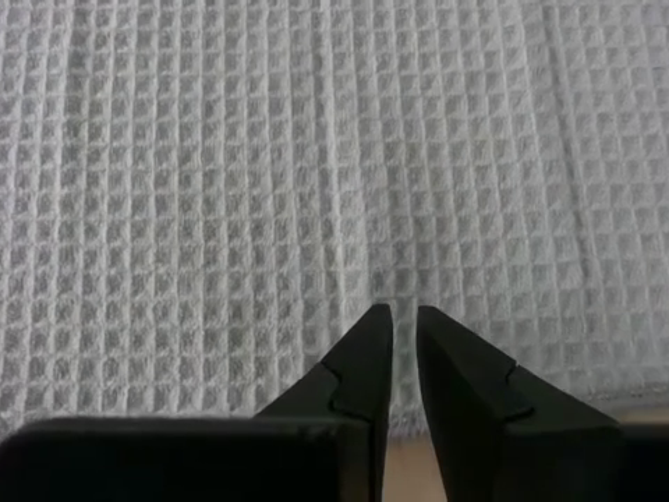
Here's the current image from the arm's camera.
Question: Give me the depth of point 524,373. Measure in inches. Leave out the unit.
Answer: 2.7

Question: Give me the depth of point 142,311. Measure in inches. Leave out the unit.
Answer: 4.9

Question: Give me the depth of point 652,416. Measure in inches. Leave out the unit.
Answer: 4.6

